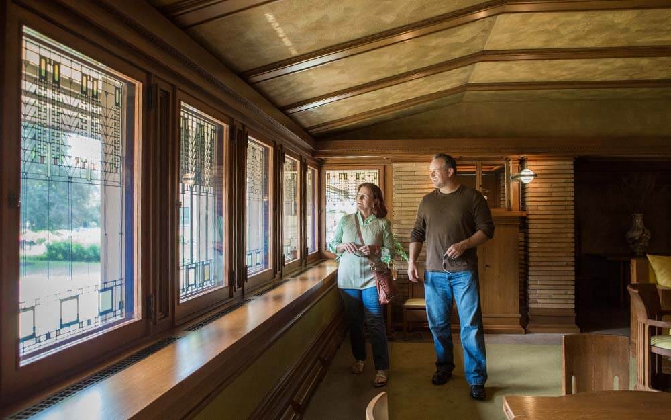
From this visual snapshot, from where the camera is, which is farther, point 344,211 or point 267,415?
point 344,211

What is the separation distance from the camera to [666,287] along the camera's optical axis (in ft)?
15.1

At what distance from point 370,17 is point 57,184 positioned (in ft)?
6.74

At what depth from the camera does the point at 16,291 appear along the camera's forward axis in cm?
131

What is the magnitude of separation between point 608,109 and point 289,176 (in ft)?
13.7

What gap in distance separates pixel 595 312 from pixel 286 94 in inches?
238

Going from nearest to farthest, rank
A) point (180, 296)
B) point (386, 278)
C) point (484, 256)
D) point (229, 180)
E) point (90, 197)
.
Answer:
point (90, 197)
point (180, 296)
point (229, 180)
point (386, 278)
point (484, 256)

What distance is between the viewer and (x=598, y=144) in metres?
5.46

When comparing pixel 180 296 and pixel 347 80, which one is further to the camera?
pixel 347 80

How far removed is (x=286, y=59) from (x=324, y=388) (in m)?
2.51

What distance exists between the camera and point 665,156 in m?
5.59

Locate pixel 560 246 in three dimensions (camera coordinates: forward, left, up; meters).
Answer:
(5.55, -2.77, -0.45)

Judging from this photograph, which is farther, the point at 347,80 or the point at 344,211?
the point at 344,211

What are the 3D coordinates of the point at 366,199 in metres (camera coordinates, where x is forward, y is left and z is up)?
(3.67, -0.25, 0.08)

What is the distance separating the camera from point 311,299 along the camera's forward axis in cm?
375

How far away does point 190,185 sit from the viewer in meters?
2.44

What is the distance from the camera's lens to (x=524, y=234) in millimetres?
5676

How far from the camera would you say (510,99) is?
5.79m

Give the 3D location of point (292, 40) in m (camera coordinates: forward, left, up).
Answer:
(2.77, 0.27, 1.04)

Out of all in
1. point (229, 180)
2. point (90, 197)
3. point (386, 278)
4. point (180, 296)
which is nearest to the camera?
point (90, 197)

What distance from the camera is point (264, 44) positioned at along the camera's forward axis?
2684 mm

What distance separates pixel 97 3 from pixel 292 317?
2.28 meters

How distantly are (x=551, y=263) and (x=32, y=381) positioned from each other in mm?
5513
